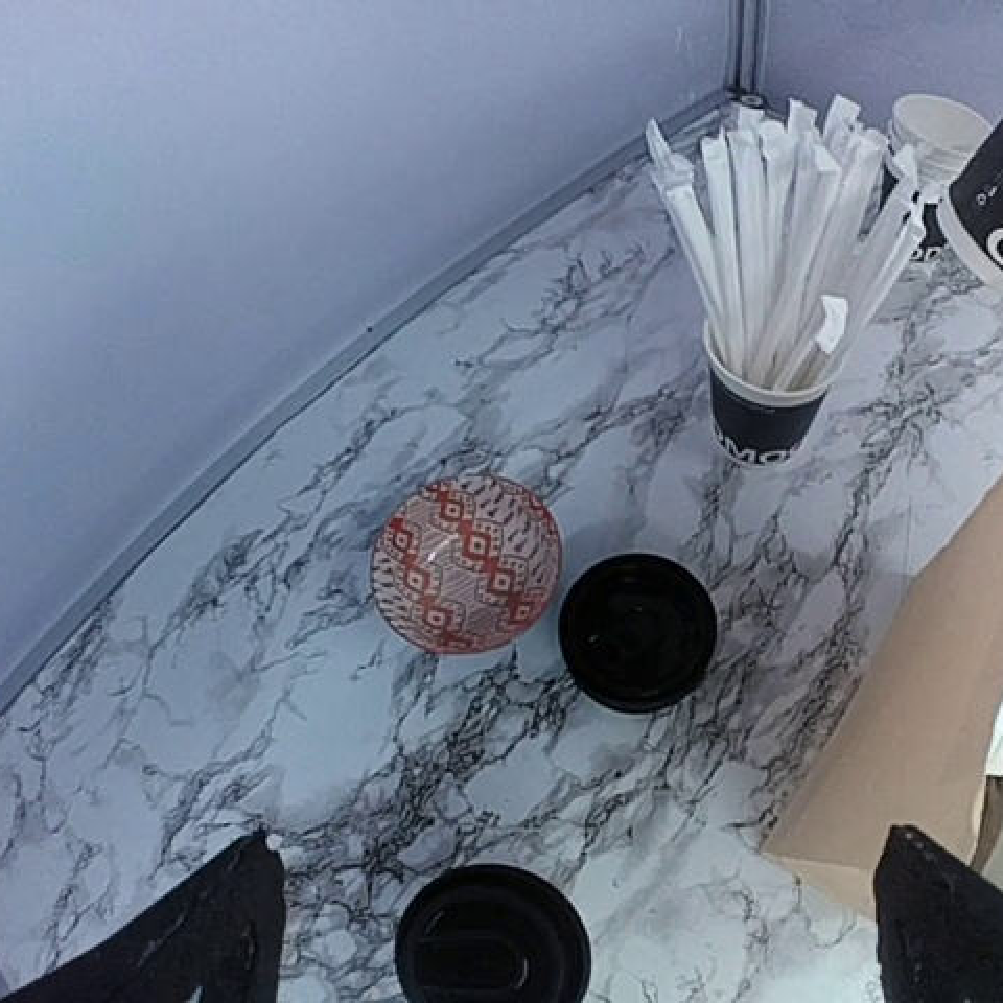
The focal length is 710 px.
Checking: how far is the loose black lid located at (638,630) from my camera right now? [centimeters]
The depth is 41.0cm.
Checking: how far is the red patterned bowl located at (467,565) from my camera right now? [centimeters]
The depth is 46.5cm.
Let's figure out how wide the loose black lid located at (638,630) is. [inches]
That'd be about 3.5in.
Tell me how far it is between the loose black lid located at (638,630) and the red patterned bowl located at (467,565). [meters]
It's about 0.127m.
